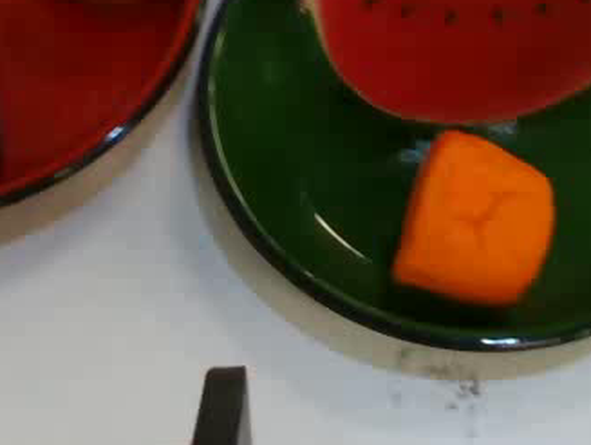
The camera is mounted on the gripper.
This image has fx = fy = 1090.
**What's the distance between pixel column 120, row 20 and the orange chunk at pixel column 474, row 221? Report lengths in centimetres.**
Approximately 19.3 cm.

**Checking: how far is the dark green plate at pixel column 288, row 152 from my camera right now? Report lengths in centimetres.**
45.9 cm, roughly.

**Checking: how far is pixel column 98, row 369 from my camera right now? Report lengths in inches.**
17.0 in or so.

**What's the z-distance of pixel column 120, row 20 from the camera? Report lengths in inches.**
19.3 in, roughly.

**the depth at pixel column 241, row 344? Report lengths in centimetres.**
Approximately 43.4 cm.

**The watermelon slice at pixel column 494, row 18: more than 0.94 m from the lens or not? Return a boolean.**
False

